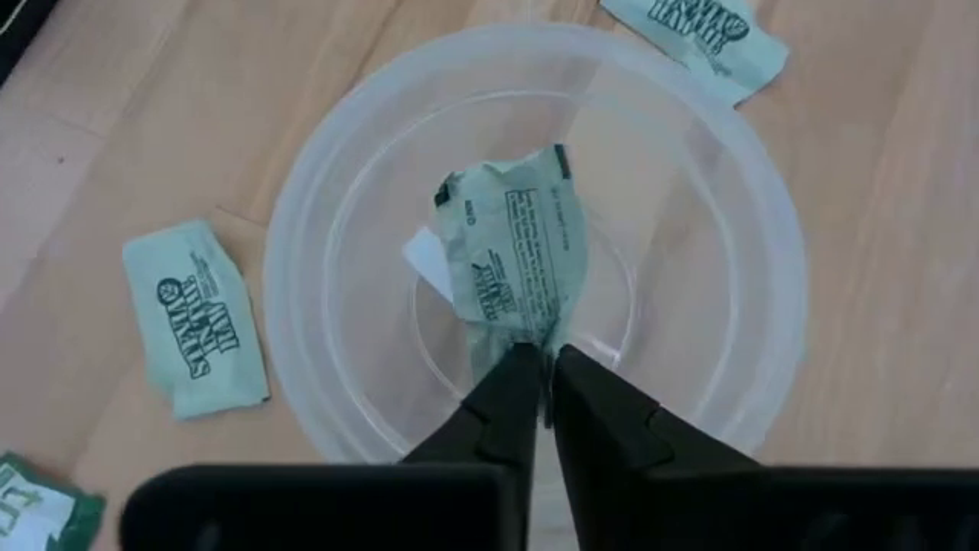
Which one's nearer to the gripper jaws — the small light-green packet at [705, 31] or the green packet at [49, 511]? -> The closer one is the small light-green packet.
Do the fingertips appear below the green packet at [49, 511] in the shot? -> No.
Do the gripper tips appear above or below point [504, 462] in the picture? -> The gripper tips appear above point [504, 462] in the picture.
